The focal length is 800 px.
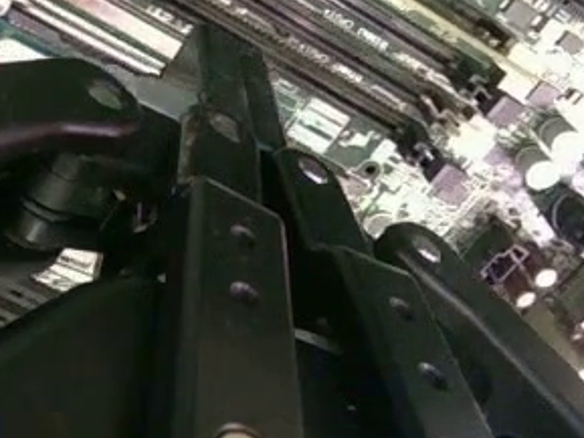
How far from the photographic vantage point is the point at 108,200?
109 mm

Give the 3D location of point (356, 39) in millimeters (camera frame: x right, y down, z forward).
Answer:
(15, -43, 193)

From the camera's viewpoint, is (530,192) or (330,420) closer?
(330,420)

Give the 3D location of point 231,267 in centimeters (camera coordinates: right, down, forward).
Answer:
(-0.7, 0.5, 8.7)

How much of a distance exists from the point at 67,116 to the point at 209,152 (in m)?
0.02

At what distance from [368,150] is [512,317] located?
0.328 ft

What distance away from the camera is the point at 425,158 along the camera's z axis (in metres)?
0.20

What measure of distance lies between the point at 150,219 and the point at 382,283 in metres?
0.03

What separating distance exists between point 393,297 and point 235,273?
0.02 m

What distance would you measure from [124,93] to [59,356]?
49 mm

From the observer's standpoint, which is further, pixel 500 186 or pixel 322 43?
pixel 500 186

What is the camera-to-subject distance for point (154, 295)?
0.09 meters

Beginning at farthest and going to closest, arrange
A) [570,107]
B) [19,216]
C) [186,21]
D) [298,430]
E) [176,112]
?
[570,107], [186,21], [176,112], [19,216], [298,430]

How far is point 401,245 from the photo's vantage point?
12.3 centimetres

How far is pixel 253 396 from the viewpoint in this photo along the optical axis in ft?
0.24

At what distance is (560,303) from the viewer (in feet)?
0.78

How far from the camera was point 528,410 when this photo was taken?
0.11 meters

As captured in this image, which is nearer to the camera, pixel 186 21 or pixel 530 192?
pixel 186 21

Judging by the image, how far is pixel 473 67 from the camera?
0.634 feet

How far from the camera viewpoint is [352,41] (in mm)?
193

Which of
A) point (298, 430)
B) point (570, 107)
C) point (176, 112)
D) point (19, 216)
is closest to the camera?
point (298, 430)

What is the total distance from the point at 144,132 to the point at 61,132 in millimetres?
19

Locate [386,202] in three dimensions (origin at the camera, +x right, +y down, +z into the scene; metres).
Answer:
(0.025, -0.005, 0.222)
